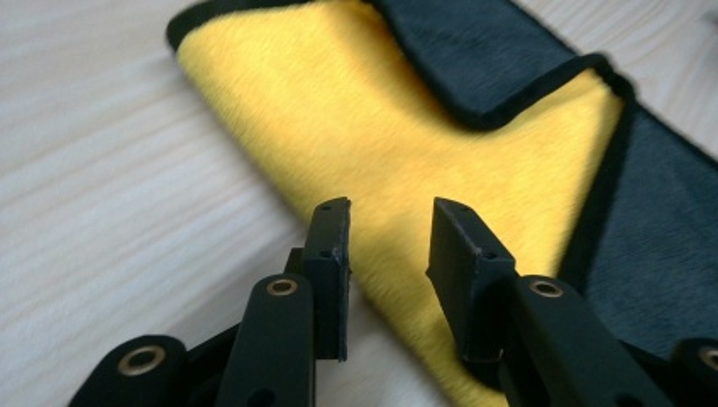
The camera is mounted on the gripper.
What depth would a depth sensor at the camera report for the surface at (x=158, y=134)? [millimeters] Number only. 142
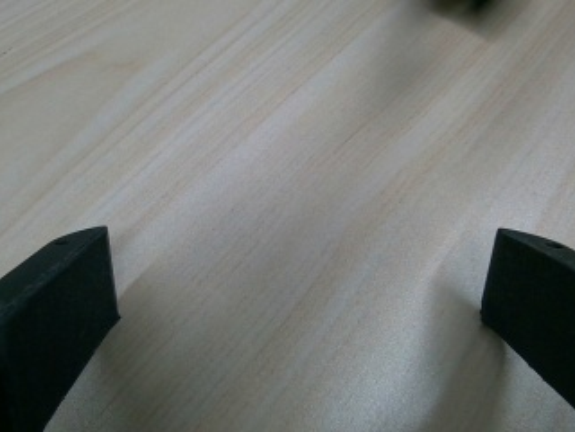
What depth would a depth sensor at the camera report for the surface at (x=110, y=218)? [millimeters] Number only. 107
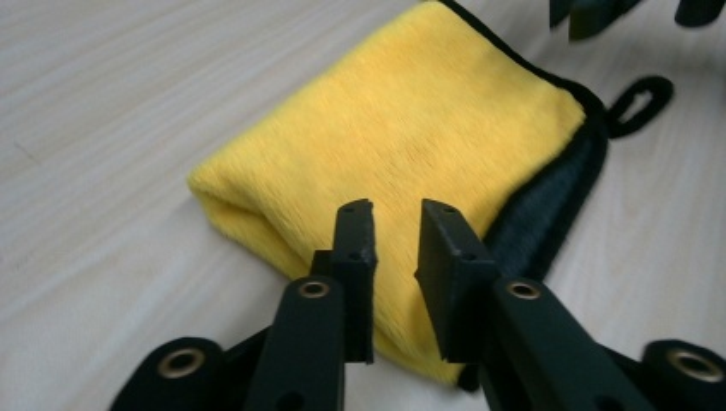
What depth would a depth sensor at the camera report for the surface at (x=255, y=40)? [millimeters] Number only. 238
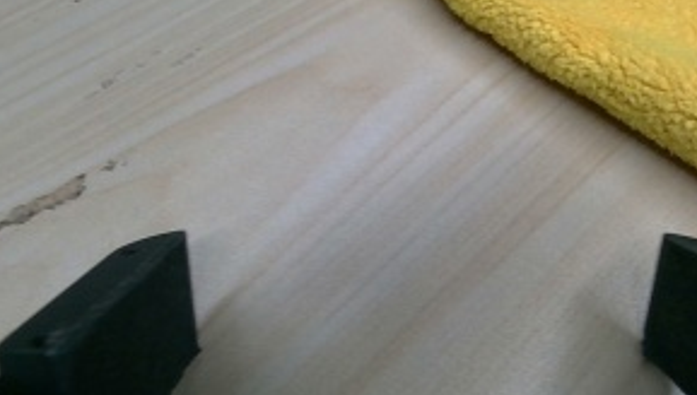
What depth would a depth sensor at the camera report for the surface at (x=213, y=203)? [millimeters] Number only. 116
